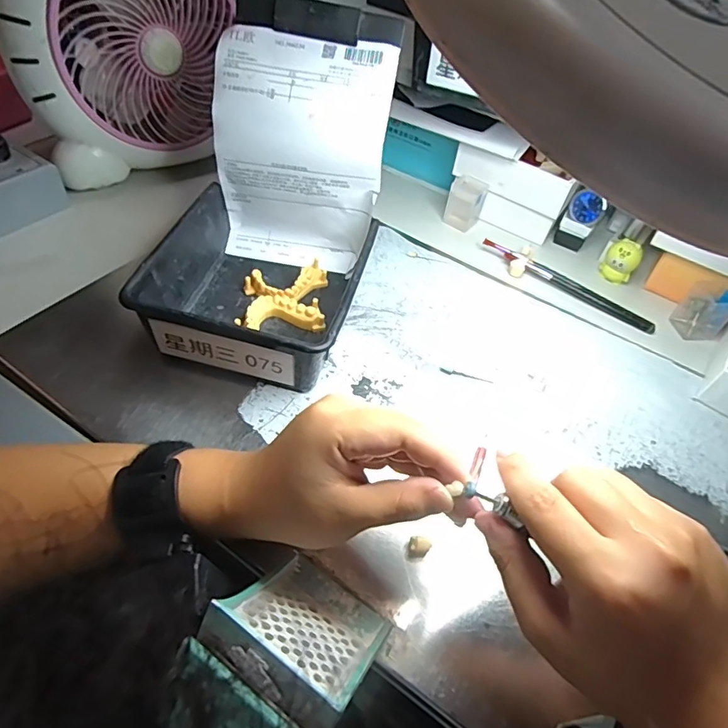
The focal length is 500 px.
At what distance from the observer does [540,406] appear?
1.387ft

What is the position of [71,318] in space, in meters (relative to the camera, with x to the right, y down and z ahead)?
(-0.255, -0.040, 0.437)

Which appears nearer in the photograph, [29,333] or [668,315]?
[29,333]

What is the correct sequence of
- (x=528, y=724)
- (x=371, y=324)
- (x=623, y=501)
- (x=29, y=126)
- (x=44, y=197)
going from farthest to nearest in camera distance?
1. (x=29, y=126)
2. (x=44, y=197)
3. (x=371, y=324)
4. (x=528, y=724)
5. (x=623, y=501)

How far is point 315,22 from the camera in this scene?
40.2cm

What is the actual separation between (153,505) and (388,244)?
38.3 cm

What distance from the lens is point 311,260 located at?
508 millimetres

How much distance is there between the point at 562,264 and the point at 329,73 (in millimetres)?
314

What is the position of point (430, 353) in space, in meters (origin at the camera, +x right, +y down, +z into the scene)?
(0.060, -0.009, 0.449)

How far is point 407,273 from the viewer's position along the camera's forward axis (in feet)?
1.718

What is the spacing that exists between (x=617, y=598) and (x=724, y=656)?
58mm

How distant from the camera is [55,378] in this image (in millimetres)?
391

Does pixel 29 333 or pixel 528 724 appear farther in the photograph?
pixel 29 333

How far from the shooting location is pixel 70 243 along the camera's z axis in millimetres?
519

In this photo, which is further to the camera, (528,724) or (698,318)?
(698,318)

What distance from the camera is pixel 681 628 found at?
0.201m

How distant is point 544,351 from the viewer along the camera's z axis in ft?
1.529

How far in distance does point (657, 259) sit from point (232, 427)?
1.539ft

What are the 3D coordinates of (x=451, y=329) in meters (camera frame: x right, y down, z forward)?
(0.083, -0.033, 0.473)

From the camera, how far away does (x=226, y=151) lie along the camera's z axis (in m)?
0.444

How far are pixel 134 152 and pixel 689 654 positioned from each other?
63.4cm

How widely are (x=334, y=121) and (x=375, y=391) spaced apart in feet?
0.753

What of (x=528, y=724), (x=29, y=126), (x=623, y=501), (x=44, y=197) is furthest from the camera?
(x=29, y=126)
